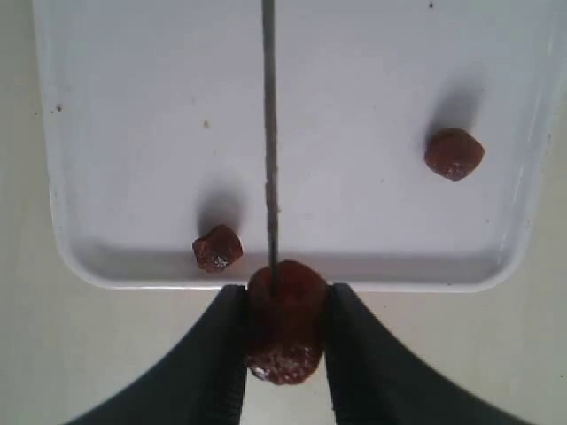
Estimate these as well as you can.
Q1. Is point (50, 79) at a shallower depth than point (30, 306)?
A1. yes

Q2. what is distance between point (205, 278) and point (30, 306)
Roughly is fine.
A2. around 0.10 m

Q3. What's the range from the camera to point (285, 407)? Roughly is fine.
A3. around 0.29 m

